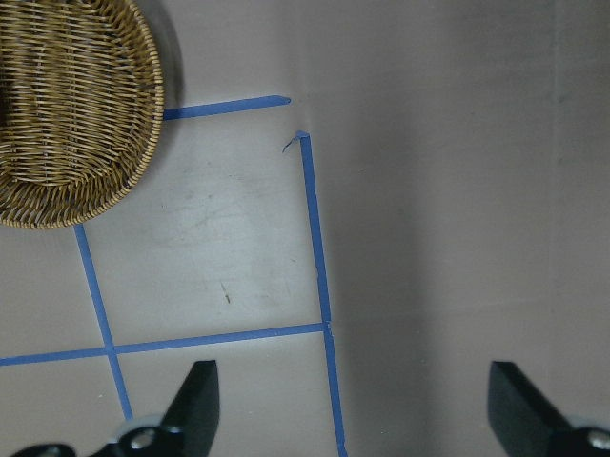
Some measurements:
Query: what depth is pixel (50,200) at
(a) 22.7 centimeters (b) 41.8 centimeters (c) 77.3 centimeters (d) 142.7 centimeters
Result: (b)
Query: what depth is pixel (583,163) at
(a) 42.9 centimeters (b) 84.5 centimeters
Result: (a)
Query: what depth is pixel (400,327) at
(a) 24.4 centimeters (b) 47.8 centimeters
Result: (b)
